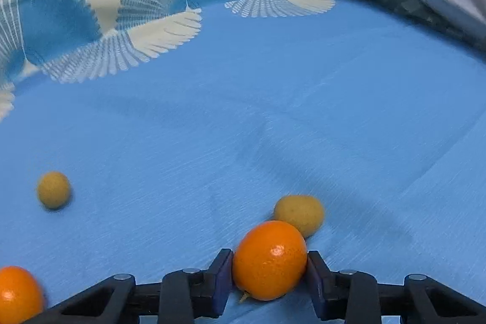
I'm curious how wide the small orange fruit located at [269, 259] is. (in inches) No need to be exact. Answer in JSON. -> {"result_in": 1}
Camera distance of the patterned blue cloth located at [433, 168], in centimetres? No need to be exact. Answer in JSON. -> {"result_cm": 21}
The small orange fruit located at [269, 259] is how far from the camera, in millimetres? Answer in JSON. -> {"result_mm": 123}
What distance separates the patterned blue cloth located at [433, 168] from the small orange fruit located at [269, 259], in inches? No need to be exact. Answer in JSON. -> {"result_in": 6}
